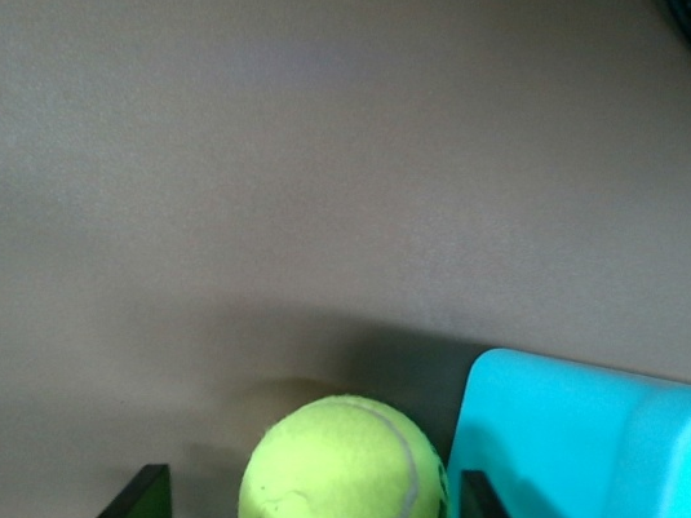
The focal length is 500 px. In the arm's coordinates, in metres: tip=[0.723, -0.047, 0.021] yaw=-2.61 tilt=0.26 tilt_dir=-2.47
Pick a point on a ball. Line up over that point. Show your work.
Ball: at (341, 504)
Spot straight below the gripper: (317, 481)
Gap right in the picture: about 0.000 m
Gap up in the picture: about 0.007 m (as if seen from straight overhead; perspective puts the point's pixel below the landing spot)
Picture right, in the arm's axes = (cos(yaw), sin(yaw)) = (cos(-2.61), sin(-2.61)) = (-0.862, -0.507)
Picture up, in the arm's axes = (-sin(yaw), cos(yaw)) = (0.507, -0.862)
Move = gap right * picture right + gap up * picture up = 0.000 * (-0.862, -0.507) + 0.007 * (0.507, -0.862) = (0.004, -0.006) m
New position = tip + move = (0.723, -0.047) + (0.004, -0.006) = (0.727, -0.053) m
Distance to move = sqrt(0.004^2 + (-0.006)^2) = 0.007 m
Lined up already (within 0.02 m)? 0.007 < 0.02, so yes
